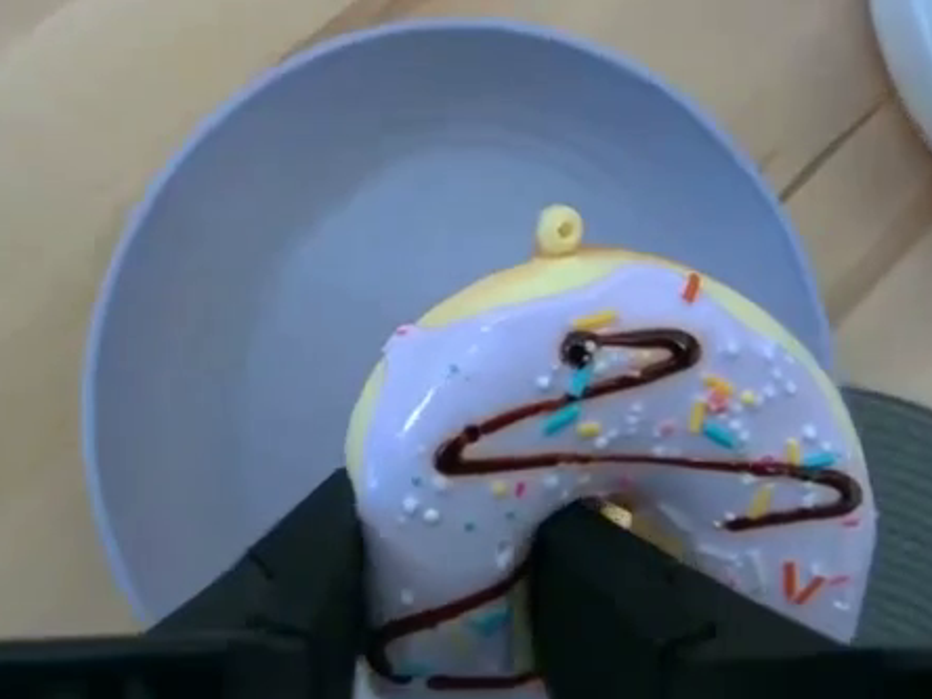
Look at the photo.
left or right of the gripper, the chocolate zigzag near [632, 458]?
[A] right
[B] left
[A]
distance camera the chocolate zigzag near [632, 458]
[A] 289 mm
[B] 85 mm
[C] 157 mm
[B]
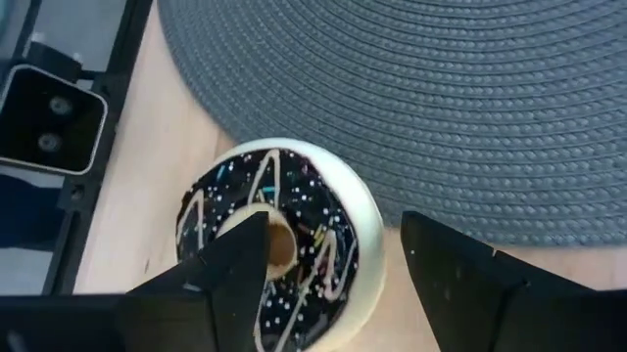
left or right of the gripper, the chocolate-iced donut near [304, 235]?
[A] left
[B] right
[A]
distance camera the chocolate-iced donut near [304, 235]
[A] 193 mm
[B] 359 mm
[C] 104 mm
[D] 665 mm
[C]
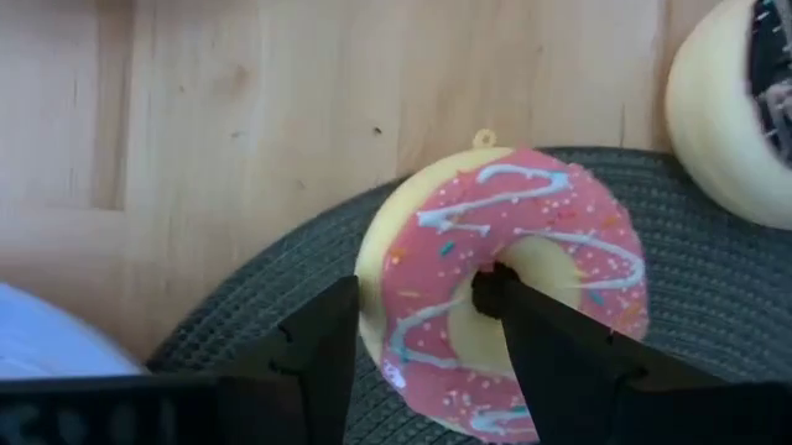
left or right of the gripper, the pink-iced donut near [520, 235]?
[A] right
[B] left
[A]
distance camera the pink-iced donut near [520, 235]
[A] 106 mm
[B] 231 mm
[A]
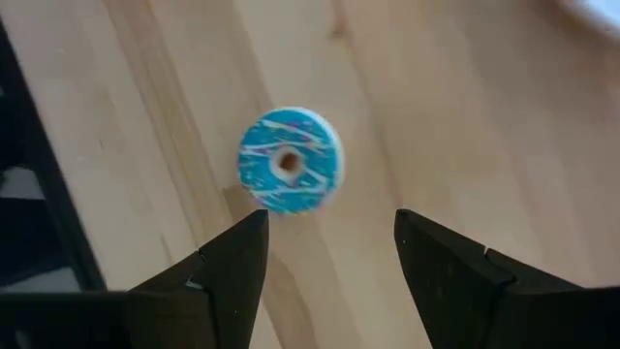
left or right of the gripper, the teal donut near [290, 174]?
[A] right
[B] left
[B]
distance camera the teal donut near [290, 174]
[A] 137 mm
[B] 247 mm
[A]
